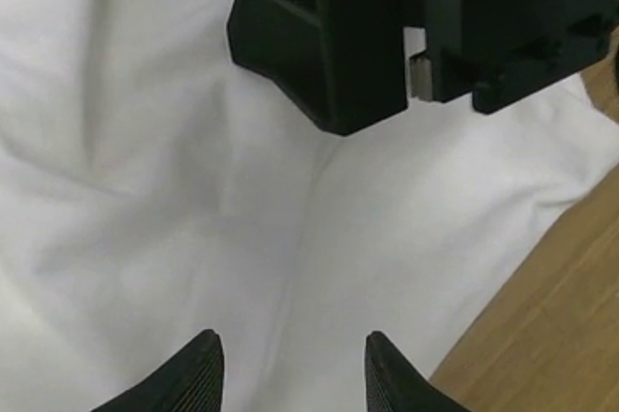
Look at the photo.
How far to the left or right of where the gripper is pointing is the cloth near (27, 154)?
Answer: 7.3 cm to the left
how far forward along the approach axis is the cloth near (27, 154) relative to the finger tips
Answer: around 5.7 cm
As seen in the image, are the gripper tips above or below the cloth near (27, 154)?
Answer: below
